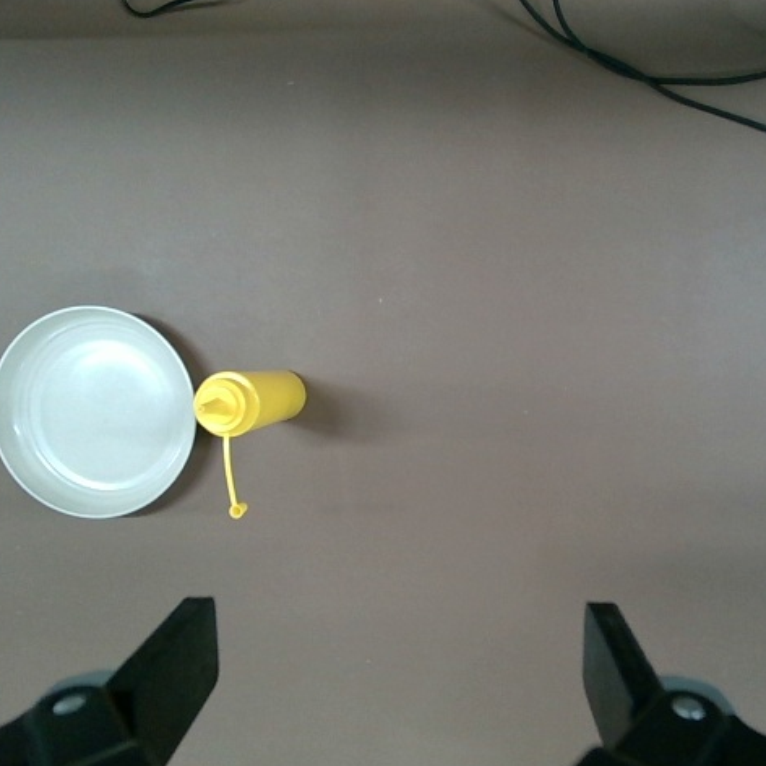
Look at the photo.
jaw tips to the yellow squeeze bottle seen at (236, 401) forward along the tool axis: 28 centimeters.
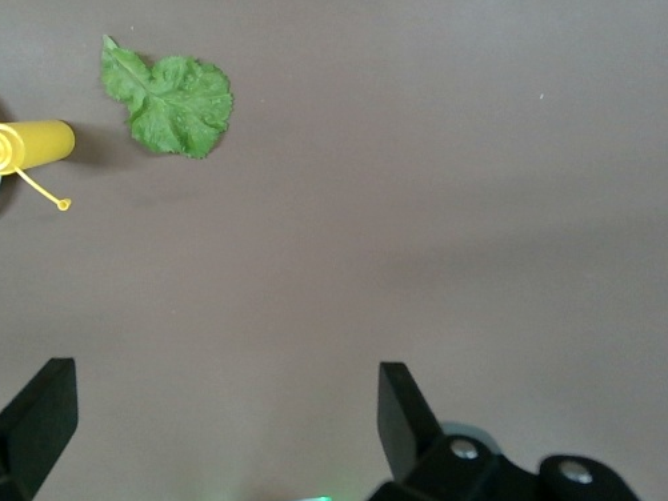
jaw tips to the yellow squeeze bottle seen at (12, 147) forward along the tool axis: 31 centimeters.
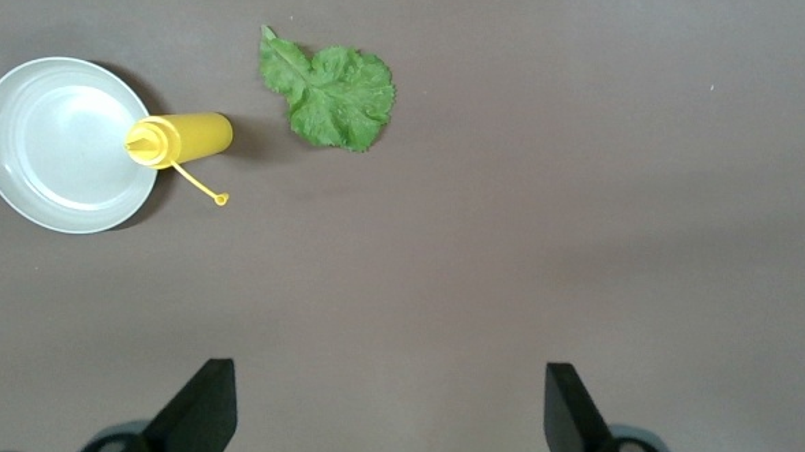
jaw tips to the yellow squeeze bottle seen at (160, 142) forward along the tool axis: 31 centimeters.
